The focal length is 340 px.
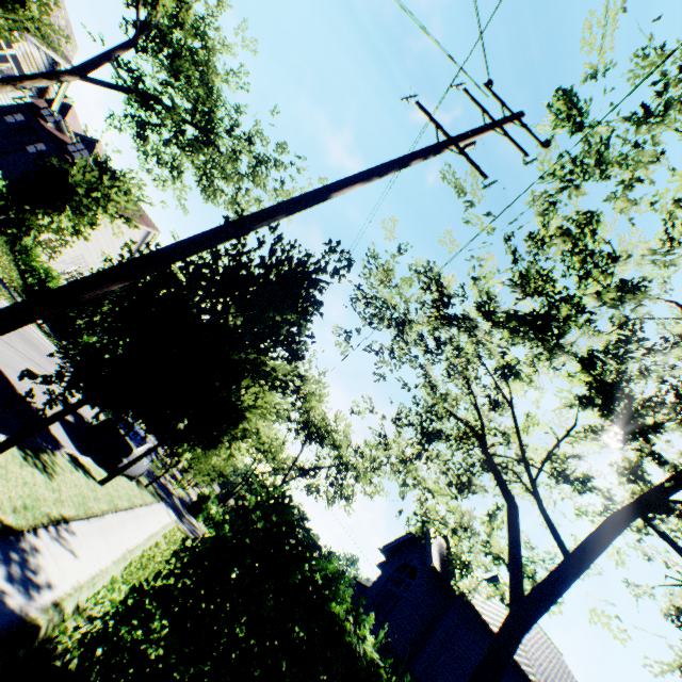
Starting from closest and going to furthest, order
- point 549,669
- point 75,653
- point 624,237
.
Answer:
point 75,653, point 624,237, point 549,669

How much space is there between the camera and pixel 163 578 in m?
4.80

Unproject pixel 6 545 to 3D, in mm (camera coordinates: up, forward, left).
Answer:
(-2831, 4730, 4634)

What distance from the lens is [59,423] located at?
11.2 metres

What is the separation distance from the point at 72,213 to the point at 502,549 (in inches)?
734

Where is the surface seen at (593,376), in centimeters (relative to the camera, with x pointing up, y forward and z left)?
(-90, 859, -635)

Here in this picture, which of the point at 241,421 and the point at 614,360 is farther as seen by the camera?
the point at 241,421

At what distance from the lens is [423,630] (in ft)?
46.5

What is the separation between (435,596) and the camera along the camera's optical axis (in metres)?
14.8

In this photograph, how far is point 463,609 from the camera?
47.5 feet

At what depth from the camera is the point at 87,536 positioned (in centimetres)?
733

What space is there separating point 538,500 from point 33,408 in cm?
1348

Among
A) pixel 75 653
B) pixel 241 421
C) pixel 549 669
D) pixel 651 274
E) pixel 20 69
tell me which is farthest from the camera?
pixel 20 69

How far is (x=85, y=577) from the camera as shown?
242 inches

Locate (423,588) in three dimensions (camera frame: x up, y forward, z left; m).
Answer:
(-10.75, 14.79, -3.58)

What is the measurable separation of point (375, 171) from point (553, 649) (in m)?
27.3

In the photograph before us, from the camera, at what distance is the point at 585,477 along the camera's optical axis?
352 inches

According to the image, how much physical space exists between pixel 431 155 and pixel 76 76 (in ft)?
64.5

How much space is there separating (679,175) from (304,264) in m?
7.83

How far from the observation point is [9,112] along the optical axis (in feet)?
107

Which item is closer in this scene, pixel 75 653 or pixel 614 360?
pixel 75 653

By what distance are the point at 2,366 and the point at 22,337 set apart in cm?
614
